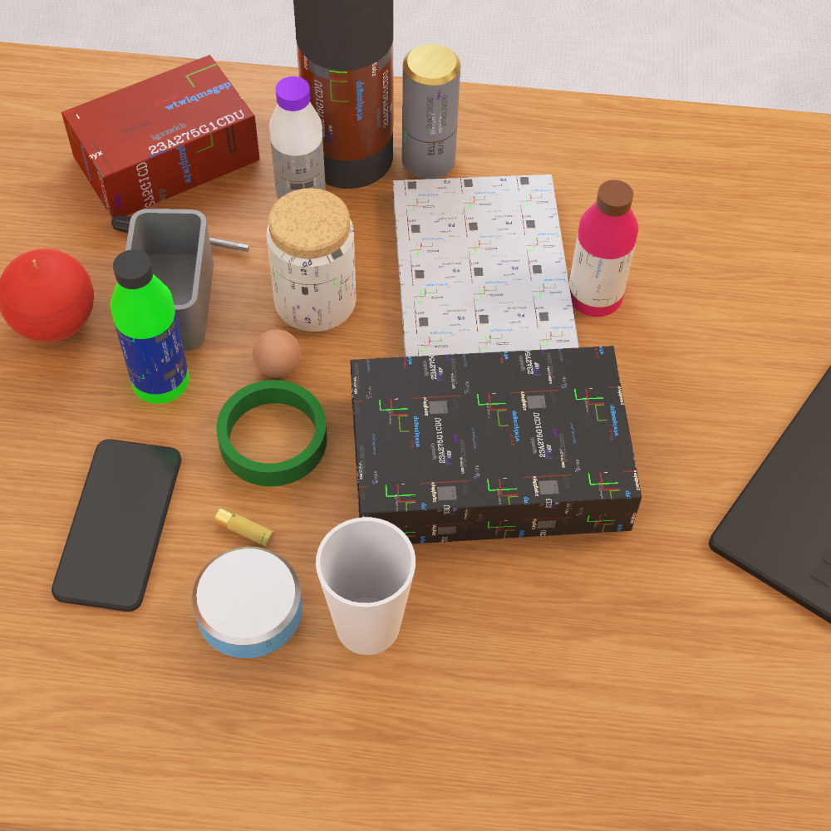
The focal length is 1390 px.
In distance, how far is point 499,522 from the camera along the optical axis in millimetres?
1132

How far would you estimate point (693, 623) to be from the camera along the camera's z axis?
111.9cm

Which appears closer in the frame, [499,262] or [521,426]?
[521,426]

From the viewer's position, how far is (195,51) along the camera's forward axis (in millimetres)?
2676

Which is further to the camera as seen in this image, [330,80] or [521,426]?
[330,80]

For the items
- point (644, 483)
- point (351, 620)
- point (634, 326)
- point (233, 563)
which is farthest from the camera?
point (634, 326)

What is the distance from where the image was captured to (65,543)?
114.9 centimetres

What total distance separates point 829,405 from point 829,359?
61 mm

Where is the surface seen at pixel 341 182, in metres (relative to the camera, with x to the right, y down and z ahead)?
(-0.072, -0.227, 1.356)

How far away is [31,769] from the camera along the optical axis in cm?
104.6

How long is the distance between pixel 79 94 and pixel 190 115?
170 mm

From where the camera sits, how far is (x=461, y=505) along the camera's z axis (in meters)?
1.107

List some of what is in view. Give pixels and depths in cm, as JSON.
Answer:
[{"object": "bottle", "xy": [604, 251], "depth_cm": 120.4}, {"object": "box", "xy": [162, 136], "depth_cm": 131.2}]

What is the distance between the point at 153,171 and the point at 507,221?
0.338 metres

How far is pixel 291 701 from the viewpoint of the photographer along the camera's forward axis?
107.8cm

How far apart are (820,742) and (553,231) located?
1.716 ft

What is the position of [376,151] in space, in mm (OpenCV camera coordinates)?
(-38, -253, 1333)

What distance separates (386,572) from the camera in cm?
108.4
